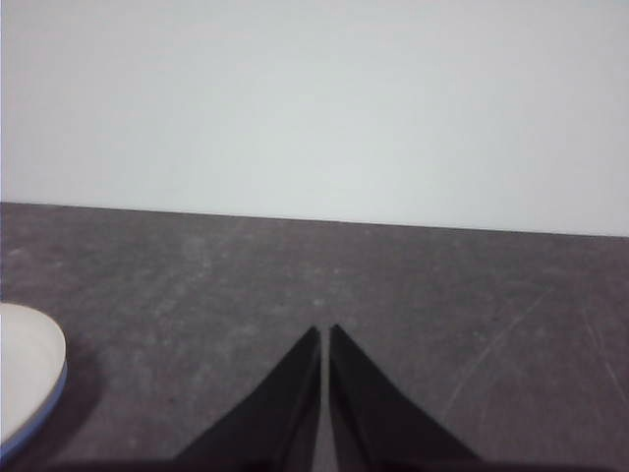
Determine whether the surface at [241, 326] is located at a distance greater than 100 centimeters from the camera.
no

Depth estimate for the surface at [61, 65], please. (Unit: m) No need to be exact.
0.67 meters or so.

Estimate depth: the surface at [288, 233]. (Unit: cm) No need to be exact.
Looks like 68 centimeters.

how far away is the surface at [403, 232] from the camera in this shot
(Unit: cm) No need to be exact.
About 70 centimeters.

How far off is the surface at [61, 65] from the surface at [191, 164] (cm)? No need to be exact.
I'd say 24 centimeters.

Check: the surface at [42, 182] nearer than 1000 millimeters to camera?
yes

